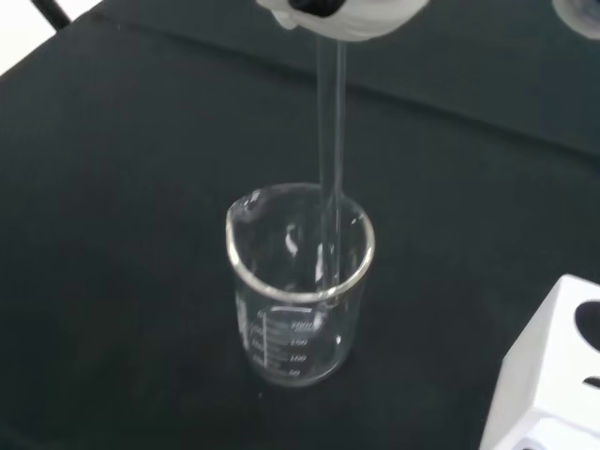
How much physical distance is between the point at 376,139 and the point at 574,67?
0.720 feet

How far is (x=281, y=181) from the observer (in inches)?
16.57

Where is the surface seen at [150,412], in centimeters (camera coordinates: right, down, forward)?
(-8.1, 10.0, 30.7)

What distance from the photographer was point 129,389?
12.38 inches

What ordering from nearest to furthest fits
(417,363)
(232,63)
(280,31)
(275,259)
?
(275,259), (417,363), (232,63), (280,31)

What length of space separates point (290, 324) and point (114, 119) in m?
0.27

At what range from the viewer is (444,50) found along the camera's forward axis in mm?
540

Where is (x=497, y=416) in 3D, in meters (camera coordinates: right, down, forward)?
(0.099, 0.097, 0.293)

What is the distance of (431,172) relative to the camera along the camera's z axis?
434mm

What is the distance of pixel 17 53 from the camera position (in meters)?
0.51

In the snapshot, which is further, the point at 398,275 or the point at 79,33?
the point at 79,33

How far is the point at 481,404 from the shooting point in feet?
1.04

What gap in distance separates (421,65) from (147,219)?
288 mm

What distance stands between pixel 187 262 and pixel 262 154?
4.42 inches

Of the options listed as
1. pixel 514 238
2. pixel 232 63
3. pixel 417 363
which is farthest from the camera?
pixel 232 63

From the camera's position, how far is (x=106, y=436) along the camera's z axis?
29.8 cm

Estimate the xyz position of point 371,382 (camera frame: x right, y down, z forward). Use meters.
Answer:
(0.039, 0.088, 0.324)

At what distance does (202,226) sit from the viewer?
1.280 feet

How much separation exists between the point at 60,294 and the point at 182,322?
7.7 cm

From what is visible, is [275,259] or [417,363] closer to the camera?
[275,259]

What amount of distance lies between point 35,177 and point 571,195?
38.9cm

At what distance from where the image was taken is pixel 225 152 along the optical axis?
438 millimetres

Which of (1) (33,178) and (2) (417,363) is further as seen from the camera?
(1) (33,178)
